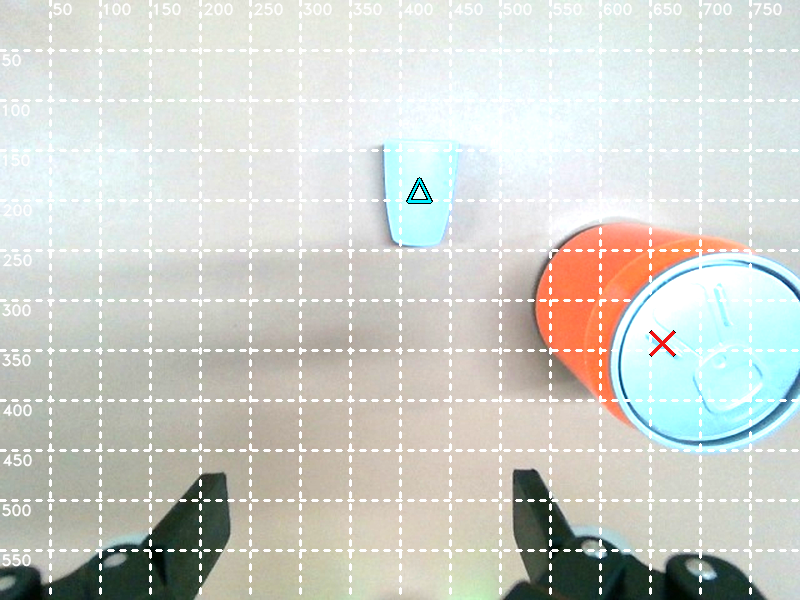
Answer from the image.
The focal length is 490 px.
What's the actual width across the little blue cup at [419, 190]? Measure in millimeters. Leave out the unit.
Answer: 73
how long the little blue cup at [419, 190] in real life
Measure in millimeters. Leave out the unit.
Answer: 108
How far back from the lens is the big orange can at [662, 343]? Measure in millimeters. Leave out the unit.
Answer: 373
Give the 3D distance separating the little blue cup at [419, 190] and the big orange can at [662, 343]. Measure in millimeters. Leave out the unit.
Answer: 258
